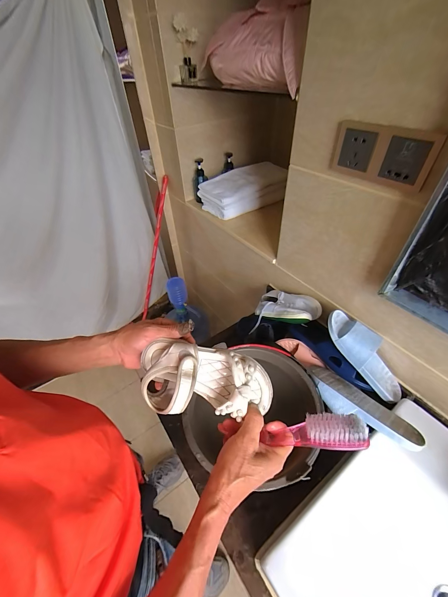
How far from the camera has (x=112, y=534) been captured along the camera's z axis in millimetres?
269

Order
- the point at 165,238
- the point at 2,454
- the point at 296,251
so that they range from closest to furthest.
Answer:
the point at 2,454, the point at 296,251, the point at 165,238

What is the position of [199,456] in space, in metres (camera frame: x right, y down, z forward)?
(-0.043, 0.282, 0.445)

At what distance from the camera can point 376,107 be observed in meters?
0.439

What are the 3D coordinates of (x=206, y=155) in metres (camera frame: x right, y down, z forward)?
(-0.084, -0.669, 1.171)

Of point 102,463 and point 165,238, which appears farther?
point 165,238

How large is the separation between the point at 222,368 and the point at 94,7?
132.6 cm

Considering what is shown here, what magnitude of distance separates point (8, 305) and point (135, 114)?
3.313ft

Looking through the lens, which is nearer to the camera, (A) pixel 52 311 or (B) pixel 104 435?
(B) pixel 104 435

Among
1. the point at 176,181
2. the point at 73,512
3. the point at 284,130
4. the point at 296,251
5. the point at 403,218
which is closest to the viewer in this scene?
the point at 73,512

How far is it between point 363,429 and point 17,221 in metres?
1.395

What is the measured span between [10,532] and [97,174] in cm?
126.1

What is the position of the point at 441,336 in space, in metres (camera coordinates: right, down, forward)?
(0.435, 0.076, 0.498)

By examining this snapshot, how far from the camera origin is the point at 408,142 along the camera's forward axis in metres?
0.404

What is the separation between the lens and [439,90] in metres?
0.369

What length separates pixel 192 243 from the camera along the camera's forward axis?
4.453 feet

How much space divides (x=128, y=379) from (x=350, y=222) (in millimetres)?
1406

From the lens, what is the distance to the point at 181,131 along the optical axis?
3.576 feet

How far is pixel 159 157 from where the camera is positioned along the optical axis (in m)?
1.167

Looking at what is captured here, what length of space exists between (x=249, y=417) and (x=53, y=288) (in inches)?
47.38

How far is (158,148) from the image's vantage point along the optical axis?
3.748 ft

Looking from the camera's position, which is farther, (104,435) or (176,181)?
(176,181)

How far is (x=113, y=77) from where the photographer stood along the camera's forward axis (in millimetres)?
1013
